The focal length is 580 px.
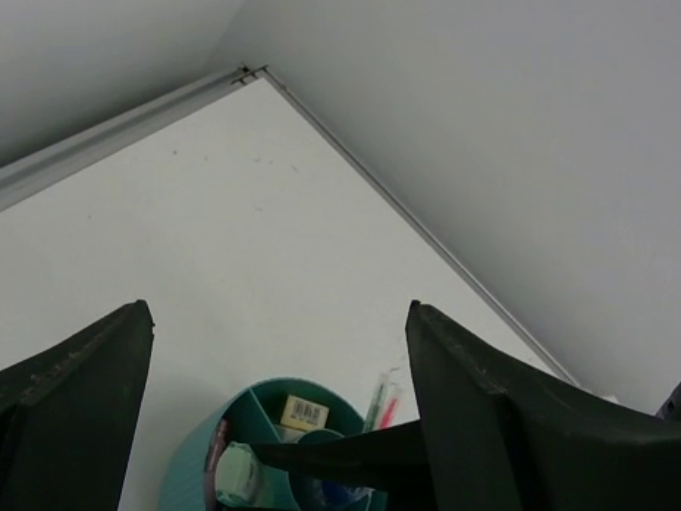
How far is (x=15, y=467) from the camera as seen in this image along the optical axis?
0.08m

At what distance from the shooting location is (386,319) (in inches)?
24.94

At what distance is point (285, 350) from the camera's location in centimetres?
53.0

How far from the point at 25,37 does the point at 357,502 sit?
45.6 cm

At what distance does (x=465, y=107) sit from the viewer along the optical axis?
757 millimetres

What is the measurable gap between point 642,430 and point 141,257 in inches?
18.46

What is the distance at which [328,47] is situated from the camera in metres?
0.79

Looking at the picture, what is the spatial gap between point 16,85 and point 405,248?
0.46m

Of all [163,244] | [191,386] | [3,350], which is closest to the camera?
[3,350]

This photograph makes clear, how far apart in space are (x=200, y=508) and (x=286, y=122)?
50.0 centimetres

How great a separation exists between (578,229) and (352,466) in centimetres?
61.6

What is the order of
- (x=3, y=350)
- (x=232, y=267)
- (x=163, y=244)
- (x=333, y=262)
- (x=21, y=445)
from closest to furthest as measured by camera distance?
(x=21, y=445) < (x=3, y=350) < (x=163, y=244) < (x=232, y=267) < (x=333, y=262)

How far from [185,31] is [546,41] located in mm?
443

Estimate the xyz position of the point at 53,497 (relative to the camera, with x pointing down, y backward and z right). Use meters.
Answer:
(0.039, -0.090, -0.047)

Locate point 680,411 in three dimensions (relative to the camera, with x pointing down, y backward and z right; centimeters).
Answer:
(6.3, -23.8, 13.6)

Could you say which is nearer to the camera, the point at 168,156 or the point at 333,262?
the point at 168,156

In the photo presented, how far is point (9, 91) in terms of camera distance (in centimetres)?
50.9

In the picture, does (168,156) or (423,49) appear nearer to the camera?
(168,156)

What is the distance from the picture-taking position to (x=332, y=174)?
71.5 centimetres

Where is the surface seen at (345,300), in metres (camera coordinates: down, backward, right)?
(0.047, -0.611, 0.005)

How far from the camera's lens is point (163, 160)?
0.56 meters

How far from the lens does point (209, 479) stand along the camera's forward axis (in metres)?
0.34

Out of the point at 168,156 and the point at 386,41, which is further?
the point at 386,41
